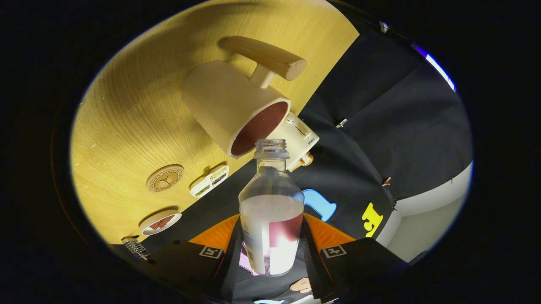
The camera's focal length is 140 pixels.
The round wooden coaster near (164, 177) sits 196 mm from the camera.
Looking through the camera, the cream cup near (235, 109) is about 80 mm away.
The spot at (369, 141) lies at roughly 1020 mm from the camera.
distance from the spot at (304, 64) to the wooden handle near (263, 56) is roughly 27 mm
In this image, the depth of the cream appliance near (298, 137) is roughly 435 mm.
